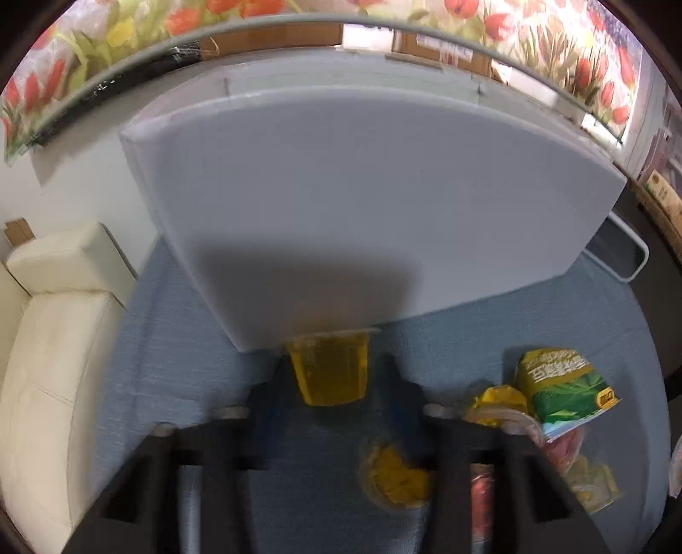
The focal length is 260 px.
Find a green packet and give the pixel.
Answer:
(563,388)

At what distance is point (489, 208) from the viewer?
0.279ft

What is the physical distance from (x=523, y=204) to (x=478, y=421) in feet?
0.306

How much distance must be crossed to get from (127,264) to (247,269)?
70.6 centimetres

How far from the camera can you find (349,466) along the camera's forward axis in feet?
0.334

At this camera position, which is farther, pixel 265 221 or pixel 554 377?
pixel 554 377

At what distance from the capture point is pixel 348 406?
0.119 metres

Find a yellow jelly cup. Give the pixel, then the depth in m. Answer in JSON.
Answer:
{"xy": [328, 369], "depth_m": 0.109}

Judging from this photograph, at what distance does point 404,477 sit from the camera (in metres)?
0.090

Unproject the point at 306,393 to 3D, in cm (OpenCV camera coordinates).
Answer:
(-1.3, 4.4, 11.1)

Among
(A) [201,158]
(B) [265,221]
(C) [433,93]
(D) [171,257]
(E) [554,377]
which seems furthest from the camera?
(C) [433,93]

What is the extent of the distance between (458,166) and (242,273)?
77 millimetres

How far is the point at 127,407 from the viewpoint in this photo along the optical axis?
4.09 inches

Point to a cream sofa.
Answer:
(51, 341)

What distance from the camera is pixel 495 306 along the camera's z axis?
0.514ft

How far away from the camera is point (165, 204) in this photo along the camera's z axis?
54 millimetres

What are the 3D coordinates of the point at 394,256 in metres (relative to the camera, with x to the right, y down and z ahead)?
(0.022, -0.014, 0.096)

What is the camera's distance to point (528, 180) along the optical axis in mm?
75

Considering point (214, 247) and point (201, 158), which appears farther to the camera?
point (214, 247)

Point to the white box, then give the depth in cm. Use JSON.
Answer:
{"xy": [362, 205], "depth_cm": 7.3}

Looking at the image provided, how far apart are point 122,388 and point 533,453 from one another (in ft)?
0.642
